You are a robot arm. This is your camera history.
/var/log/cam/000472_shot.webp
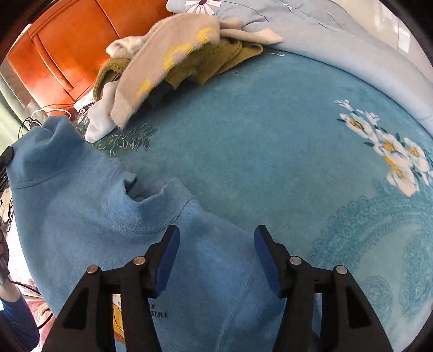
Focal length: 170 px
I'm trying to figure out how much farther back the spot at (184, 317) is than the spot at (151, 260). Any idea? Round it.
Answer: 0.03 metres behind.
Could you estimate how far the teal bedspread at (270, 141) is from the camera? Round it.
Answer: Maybe 0.19 metres.
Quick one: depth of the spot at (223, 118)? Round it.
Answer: Roughly 0.22 metres from the viewpoint.
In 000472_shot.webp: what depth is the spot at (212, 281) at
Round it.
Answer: 0.12 metres or so.
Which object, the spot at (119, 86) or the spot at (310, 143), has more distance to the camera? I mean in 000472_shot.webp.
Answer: The spot at (119, 86), it's more distant.
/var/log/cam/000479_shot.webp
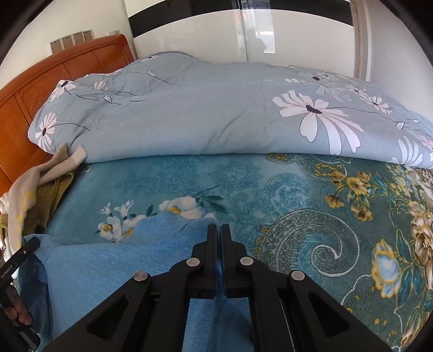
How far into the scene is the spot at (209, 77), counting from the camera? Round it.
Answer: Looks like 0.67 metres.
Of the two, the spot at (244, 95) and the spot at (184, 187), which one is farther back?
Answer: The spot at (244, 95), I'd say.
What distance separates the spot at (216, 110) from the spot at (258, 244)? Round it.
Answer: Roughly 0.29 metres in a straight line.
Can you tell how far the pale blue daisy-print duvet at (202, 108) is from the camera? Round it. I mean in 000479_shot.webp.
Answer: The camera is 0.36 metres from the pale blue daisy-print duvet at (202, 108).
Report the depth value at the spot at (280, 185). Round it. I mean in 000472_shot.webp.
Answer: 0.16 metres from the camera.
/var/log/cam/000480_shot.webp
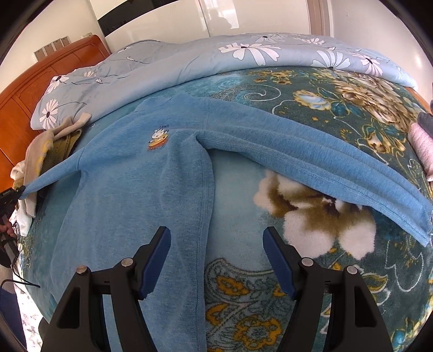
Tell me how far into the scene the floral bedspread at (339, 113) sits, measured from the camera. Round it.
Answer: The depth is 0.21 metres.
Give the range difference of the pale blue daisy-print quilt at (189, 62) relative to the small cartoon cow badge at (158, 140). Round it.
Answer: I'd say 0.15 metres.
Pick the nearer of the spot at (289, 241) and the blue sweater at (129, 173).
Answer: Should be the spot at (289, 241).
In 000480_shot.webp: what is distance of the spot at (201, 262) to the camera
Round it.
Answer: Roughly 0.13 metres.
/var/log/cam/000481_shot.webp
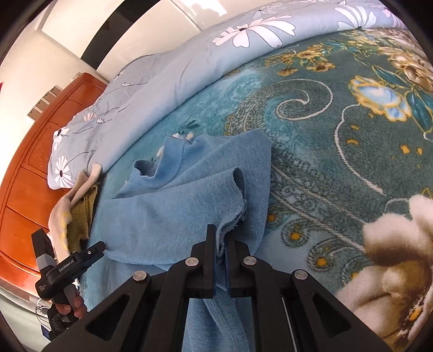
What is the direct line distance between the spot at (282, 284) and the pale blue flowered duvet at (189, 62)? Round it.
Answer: Close to 0.42 metres.
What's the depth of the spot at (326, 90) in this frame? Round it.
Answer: 0.14 metres, roughly.
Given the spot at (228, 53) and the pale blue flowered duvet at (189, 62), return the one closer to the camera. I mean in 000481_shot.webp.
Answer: The spot at (228, 53) is closer.
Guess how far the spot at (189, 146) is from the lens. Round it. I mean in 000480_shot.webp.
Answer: 0.19 metres.
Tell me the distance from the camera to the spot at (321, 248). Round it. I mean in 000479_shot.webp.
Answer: Close to 0.17 metres.
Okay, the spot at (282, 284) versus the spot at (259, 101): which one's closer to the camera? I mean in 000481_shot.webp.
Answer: The spot at (282, 284).
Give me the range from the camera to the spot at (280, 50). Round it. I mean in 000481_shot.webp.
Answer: Looks like 0.23 metres.
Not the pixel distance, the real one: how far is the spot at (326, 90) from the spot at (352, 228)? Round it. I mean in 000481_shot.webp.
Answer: approx 0.15 metres
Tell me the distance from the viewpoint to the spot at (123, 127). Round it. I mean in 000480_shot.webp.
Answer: 0.27 metres from the camera.
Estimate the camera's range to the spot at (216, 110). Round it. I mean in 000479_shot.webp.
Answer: Estimated at 0.34 metres.
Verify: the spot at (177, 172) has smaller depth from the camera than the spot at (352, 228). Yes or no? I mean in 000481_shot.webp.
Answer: No
